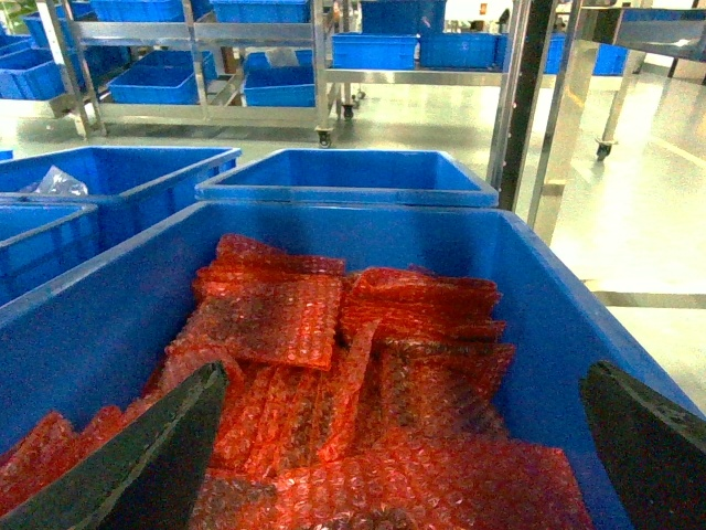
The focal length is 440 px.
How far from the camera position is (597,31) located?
0.622 metres

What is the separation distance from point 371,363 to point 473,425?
3.89 inches

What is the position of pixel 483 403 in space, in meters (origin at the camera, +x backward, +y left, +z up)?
(-0.378, -0.105, -0.112)

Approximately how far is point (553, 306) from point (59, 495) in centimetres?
30.1

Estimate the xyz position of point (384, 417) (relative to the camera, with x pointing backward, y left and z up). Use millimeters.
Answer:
(-303, -16, -99)

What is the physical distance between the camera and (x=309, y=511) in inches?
8.50

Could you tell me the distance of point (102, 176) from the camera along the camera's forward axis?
954mm

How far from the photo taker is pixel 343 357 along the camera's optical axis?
1.228 feet

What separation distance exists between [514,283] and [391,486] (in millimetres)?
238

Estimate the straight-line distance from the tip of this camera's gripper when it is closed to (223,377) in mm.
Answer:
40

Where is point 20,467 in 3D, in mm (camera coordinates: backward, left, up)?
(-221, 171, -98)

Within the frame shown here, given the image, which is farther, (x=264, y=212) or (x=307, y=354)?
(x=264, y=212)

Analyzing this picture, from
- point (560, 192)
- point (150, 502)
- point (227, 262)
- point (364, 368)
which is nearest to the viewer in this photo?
point (150, 502)

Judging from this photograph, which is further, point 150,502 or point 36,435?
point 36,435

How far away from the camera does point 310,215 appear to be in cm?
48.8

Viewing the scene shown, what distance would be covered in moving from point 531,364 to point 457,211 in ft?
0.658

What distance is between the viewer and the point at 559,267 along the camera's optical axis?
32.8 centimetres

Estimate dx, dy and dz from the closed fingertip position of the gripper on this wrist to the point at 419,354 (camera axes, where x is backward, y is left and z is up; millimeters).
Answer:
(-284, -42, -48)

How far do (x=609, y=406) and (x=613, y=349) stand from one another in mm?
154

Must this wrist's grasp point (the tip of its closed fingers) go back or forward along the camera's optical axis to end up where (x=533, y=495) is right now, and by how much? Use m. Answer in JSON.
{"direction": "forward", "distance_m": 0.114}

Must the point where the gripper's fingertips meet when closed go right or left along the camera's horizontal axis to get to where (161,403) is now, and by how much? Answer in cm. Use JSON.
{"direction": "left", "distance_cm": 4.6}

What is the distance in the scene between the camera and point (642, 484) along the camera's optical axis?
0.082 m

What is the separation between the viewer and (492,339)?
395 mm

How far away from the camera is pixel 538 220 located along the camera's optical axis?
2.535 feet

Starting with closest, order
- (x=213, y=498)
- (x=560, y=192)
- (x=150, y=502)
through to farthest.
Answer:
(x=150, y=502)
(x=213, y=498)
(x=560, y=192)

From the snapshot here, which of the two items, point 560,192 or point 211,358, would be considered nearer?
point 211,358

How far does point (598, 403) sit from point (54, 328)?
0.960 ft
